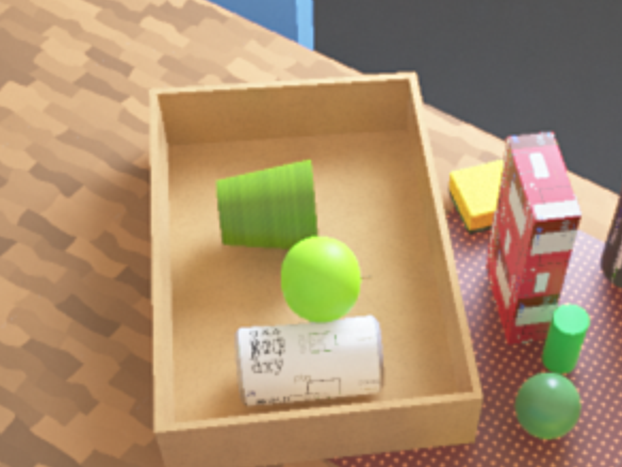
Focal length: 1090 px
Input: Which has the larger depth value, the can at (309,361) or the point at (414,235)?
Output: The point at (414,235).
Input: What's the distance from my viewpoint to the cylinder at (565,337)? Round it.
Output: Around 36 in.
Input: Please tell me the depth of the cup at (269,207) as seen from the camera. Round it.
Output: That's 39 in.
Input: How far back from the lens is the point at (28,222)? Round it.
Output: It's roughly 43 in from the lens.
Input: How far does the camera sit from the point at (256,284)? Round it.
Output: Roughly 41 in from the viewpoint.
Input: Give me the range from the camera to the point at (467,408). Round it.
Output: 34 in or so.
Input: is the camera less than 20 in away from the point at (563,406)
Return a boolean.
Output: false
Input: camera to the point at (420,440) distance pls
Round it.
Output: Around 36 in.
